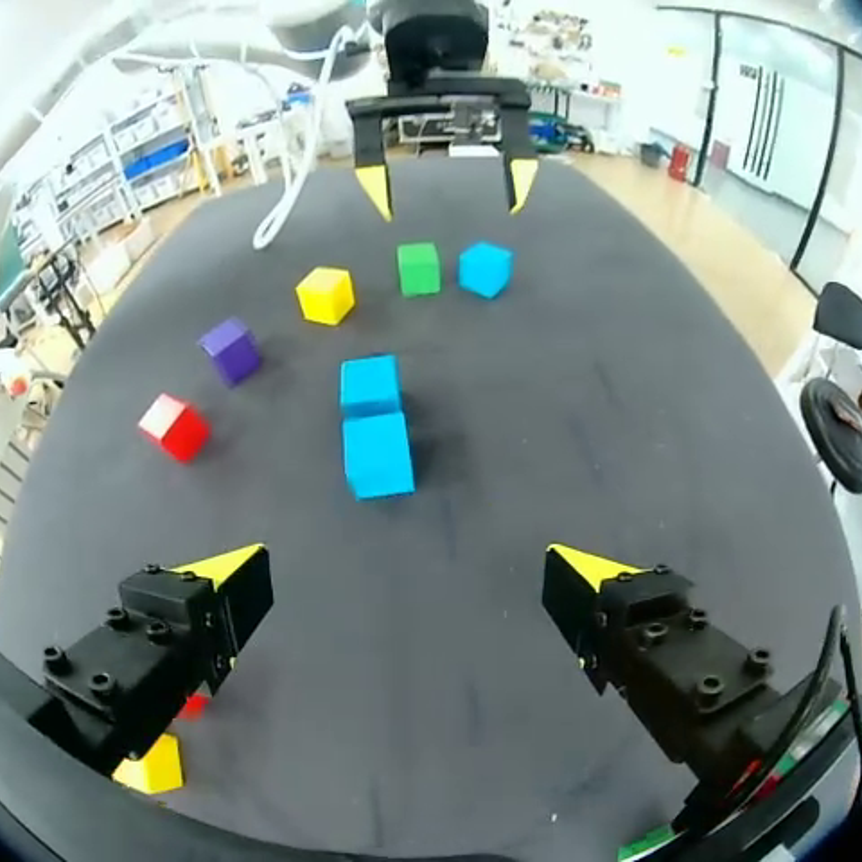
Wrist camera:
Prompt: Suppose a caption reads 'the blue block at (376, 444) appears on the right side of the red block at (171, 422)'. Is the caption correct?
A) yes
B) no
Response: A

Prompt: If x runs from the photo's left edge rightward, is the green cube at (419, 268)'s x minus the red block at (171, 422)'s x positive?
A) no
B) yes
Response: B

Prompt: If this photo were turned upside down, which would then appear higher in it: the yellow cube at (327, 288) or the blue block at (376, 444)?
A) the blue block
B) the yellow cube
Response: A

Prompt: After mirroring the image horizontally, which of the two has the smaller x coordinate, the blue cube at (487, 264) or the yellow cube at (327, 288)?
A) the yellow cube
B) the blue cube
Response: B

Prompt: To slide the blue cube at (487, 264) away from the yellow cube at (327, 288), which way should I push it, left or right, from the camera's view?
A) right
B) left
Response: A

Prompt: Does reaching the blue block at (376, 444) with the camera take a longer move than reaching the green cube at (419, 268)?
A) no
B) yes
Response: A

